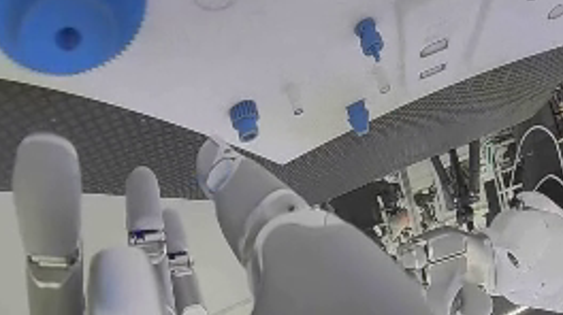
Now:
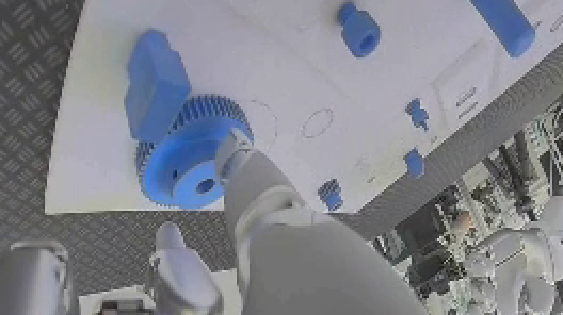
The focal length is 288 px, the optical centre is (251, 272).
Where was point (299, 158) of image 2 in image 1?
[196, 43]
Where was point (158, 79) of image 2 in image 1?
moved
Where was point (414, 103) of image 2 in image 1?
[368, 22]
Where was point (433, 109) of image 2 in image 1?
[392, 47]
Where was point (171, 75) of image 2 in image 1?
moved
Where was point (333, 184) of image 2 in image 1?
[250, 106]
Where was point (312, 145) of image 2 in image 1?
[214, 27]
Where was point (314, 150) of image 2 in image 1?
[219, 37]
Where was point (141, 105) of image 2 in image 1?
moved
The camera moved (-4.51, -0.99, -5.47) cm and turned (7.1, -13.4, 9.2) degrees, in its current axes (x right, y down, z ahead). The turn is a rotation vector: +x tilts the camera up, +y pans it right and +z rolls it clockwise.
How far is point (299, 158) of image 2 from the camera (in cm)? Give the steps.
In image 1: (196, 43)
Lens distortion: too large to triangulate
Depth ≈ 20.3 cm
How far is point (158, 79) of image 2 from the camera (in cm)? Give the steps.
In image 1: it moved, so can't triangulate
Depth ≈ 7.1 cm
